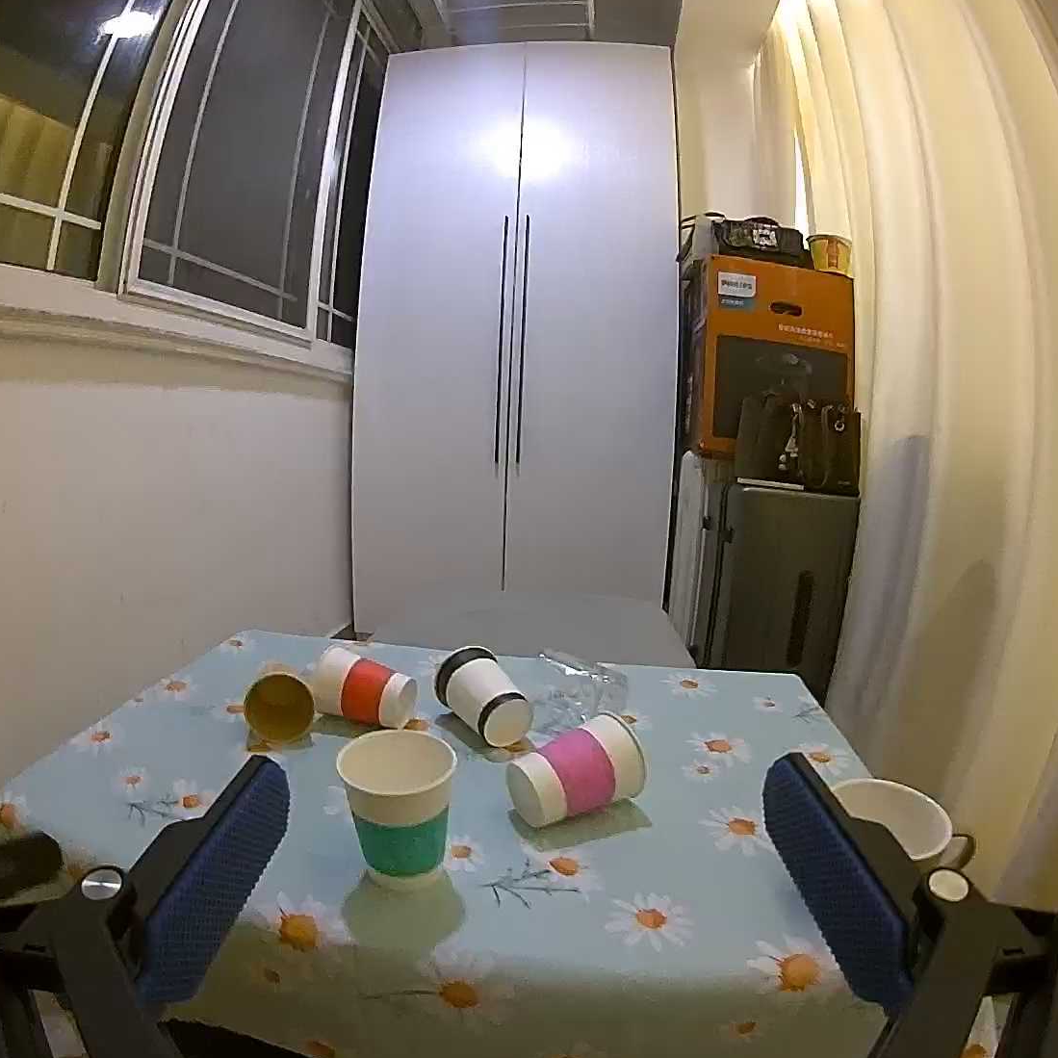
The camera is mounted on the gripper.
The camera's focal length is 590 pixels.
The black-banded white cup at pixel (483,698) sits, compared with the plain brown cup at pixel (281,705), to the right in the photo.
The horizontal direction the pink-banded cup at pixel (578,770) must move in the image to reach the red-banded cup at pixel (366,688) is left.
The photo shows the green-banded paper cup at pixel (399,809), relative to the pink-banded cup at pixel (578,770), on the left.
